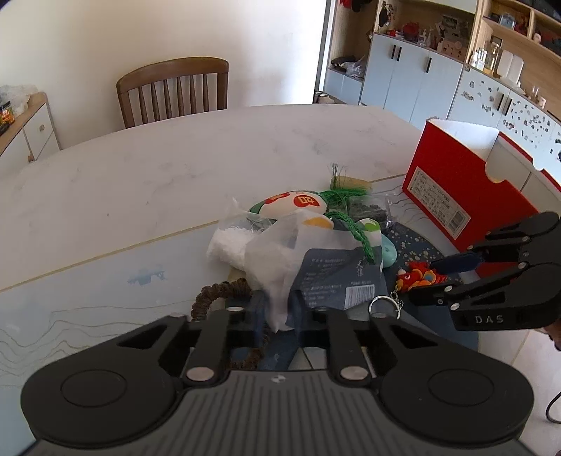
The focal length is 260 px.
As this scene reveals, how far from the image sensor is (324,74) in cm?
266.6

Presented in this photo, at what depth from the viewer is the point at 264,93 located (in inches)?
45.22

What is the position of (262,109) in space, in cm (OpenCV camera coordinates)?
(-3.1, -24.7, 48.1)

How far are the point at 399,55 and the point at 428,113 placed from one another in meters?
0.61

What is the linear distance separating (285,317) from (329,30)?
319.9cm

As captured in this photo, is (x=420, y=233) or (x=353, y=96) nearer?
(x=420, y=233)

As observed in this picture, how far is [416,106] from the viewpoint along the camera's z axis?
184.8 centimetres

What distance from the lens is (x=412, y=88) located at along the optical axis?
5.902 ft

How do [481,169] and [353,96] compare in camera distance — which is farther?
[353,96]

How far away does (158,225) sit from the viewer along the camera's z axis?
253 mm

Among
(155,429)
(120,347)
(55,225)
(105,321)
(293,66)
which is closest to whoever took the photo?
(155,429)

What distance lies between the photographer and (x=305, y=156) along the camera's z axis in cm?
36.9

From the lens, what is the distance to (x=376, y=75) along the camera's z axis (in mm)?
2083

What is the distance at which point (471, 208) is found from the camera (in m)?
0.24

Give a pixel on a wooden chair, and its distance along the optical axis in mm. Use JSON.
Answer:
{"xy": [180, 68], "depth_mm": 818}

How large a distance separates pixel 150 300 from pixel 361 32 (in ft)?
10.96

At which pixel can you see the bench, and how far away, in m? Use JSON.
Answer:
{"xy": [175, 158], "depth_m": 0.339}

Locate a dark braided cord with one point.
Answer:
(217, 298)

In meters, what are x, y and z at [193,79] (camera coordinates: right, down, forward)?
(-0.345, -0.628, 0.896)

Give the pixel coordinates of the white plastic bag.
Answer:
[277, 267]

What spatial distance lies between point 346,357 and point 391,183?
331mm
